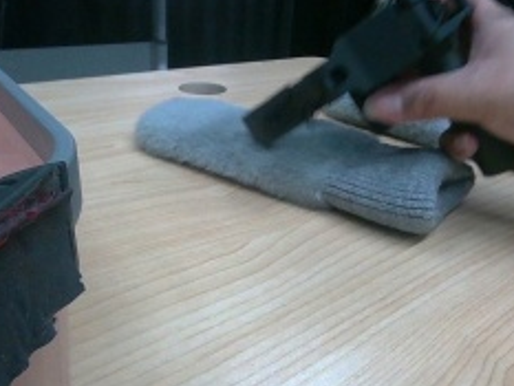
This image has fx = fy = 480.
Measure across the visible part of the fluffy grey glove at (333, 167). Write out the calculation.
True span ~ 21.9 cm
Edges: (139, 119), (462, 200)
Span in the image = sqrt((462 - 139)**2 + (200 - 119)**2) = 333 px
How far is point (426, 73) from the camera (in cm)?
25.8
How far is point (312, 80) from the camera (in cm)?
25.1
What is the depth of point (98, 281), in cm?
20.6
